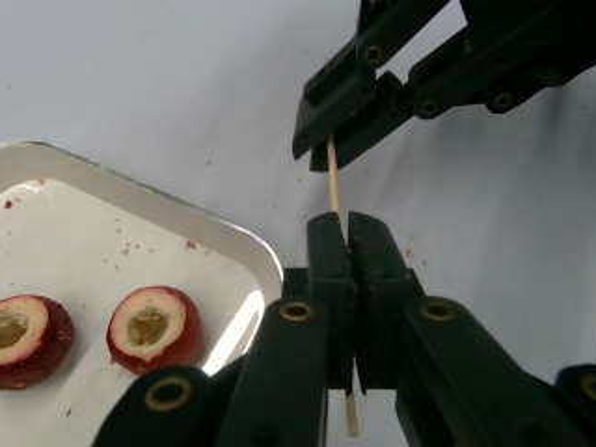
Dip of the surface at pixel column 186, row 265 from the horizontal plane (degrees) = 0
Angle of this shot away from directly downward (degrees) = 28
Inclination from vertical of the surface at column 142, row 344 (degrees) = 68
